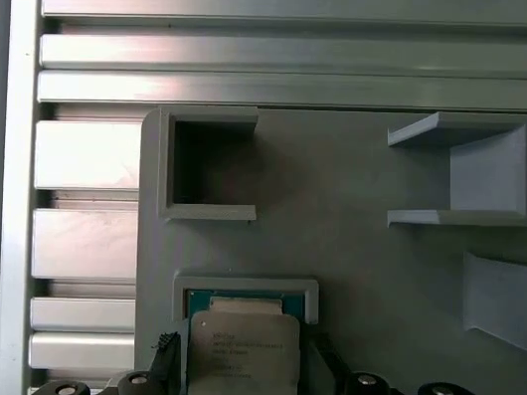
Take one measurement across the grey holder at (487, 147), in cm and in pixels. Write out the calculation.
Actual span ≈ 3.8 cm
Edge pixels: (461, 113), (461, 224)
Span in the image = 224 - 113 = 111 px
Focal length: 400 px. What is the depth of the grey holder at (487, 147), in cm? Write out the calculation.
Distance from the camera = focal length × actual span / span in the image = 400 × 3.8 / 111 = 13.7 cm
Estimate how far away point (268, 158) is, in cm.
17.1
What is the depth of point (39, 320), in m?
0.175
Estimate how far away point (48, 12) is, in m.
0.180
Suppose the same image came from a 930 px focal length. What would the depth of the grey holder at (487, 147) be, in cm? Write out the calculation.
Distance from the camera = focal length × actual span / span in the image = 930 × 3.8 / 111 = 31.8 cm
